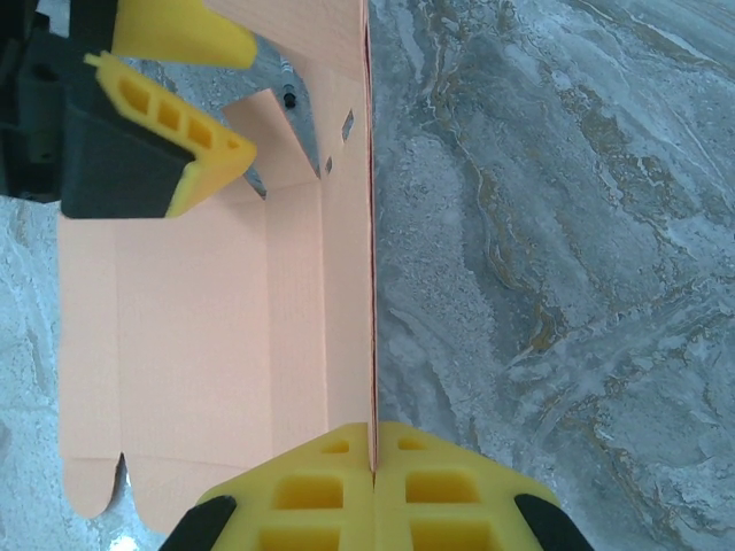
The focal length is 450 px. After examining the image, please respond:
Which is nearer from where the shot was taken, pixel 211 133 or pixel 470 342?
pixel 211 133

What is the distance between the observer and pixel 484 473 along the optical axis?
0.070m

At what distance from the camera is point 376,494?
0.065 m

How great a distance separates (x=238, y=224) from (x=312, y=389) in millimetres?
94

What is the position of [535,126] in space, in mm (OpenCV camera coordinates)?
(117, -105, 314)

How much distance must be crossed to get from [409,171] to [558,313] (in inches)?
5.32

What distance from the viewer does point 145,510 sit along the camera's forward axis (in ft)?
0.835

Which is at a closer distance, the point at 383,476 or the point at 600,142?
the point at 383,476

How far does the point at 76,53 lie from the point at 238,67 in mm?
92

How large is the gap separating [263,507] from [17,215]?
13.68 inches

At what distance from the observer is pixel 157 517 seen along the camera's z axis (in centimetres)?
25.2

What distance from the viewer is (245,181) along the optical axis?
229mm

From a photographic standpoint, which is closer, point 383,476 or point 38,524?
point 383,476

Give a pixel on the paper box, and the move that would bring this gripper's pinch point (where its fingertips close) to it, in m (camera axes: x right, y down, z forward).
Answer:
(196, 346), offset (-0.096, 0.003, 0.153)

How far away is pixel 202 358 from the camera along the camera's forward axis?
0.806ft

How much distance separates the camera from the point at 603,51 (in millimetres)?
329

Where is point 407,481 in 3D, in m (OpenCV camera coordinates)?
(0.006, 0.033, 0.071)

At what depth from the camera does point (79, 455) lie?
0.265 metres
